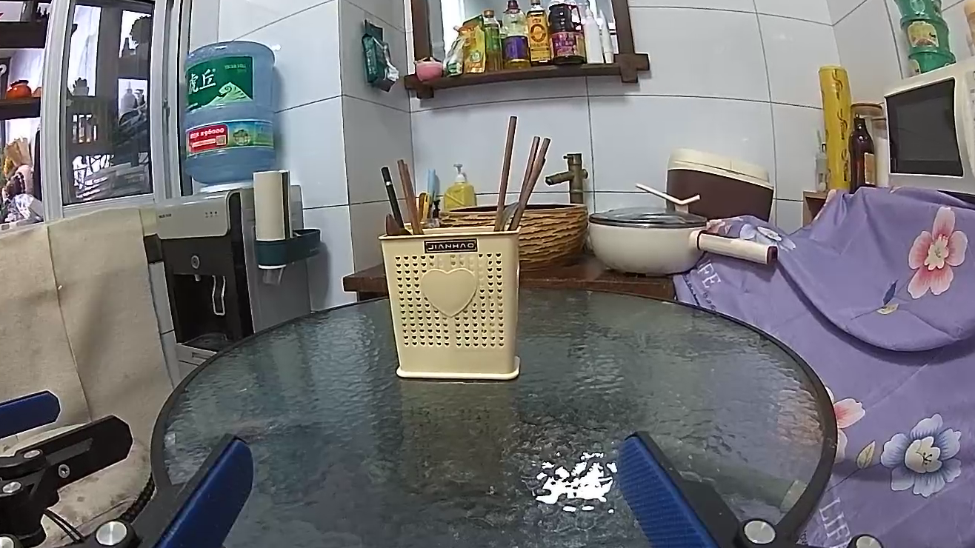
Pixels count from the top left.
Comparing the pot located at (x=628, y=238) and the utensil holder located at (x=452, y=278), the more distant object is the pot.
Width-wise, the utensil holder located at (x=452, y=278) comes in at 0.133 m.
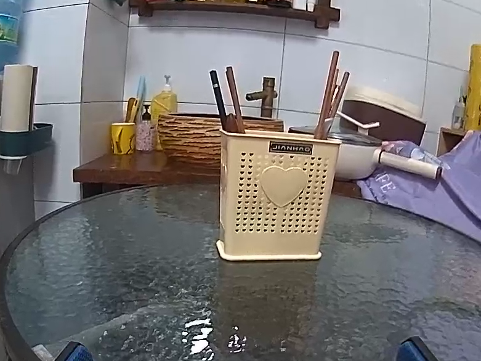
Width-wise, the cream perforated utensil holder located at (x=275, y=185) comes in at 0.137 m.
